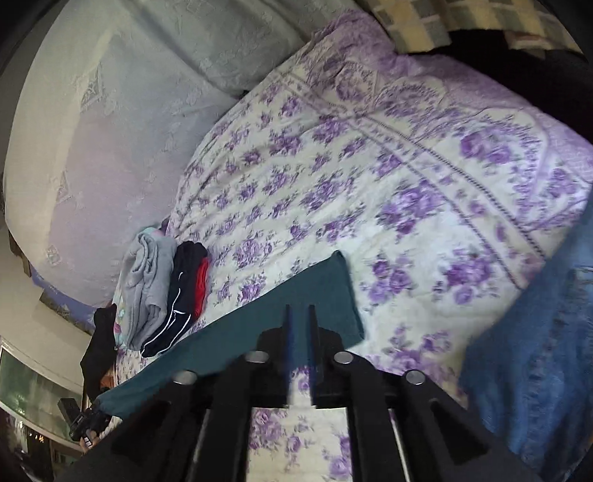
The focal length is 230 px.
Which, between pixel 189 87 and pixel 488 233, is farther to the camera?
pixel 189 87

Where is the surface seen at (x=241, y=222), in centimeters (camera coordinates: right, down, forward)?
(-11.4, -3.9, 47.1)

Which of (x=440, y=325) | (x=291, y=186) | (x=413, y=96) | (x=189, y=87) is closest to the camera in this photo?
(x=440, y=325)

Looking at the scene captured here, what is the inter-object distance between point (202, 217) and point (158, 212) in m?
0.321

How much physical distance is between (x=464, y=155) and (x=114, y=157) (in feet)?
3.030

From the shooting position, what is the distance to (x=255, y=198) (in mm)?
487

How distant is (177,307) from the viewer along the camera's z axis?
36.4 cm

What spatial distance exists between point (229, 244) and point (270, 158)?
213 mm

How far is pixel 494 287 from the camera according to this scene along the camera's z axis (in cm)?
12.3

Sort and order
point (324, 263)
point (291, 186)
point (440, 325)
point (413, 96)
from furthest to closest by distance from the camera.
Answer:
point (291, 186) → point (413, 96) → point (324, 263) → point (440, 325)

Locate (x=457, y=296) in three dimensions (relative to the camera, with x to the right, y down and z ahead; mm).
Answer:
(123, 41, 143)

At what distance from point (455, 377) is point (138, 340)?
22.53 inches

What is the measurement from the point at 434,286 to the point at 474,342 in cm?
5.8

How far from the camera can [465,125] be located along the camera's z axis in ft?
0.664

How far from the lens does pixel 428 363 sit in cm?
13.2

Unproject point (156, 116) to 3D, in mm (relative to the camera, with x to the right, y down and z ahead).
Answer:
(-408, -370, 518)

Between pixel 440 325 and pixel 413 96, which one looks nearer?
pixel 440 325

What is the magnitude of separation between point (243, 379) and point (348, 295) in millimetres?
166

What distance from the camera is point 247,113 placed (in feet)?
1.699

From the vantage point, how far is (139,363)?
1.625ft

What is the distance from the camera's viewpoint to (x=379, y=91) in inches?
13.70

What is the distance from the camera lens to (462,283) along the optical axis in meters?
0.145
